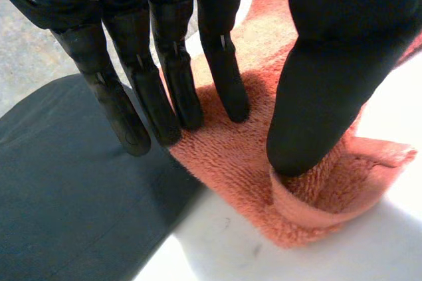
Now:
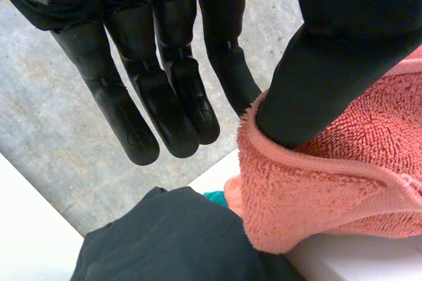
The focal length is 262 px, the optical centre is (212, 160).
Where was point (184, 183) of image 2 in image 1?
hidden
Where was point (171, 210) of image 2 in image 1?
[51, 93]
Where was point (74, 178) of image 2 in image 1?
out of view
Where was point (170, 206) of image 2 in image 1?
[51, 90]
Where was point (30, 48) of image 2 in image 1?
out of view
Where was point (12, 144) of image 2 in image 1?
out of view
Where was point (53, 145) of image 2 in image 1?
out of view
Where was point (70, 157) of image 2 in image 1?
out of view
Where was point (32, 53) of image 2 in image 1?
out of view
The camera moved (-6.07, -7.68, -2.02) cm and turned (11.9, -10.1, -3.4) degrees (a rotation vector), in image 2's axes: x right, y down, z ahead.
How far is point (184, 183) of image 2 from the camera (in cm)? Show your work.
In image 1: hidden, so can't triangulate
Estimated depth ≈ 68.6 cm
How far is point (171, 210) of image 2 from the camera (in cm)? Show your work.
In image 1: (51, 93)
Lens distortion: small
With the camera's turn undone = (51, 93) rotated by (-11.9, 10.1, 3.4) degrees = (115, 145)
Disparity in y = 145 - 210 = -65 px
Pixels from centre = 145 - 160 = -15 px
Depth = (focal length · move down - pixels from centre · move ahead) / disparity = (262 · (-7.68) - (-15) · (-2.02)) / (-65) = (-2012.16 - 30.3) / (-65) = -2042.46 / (-65) = 31.4 cm
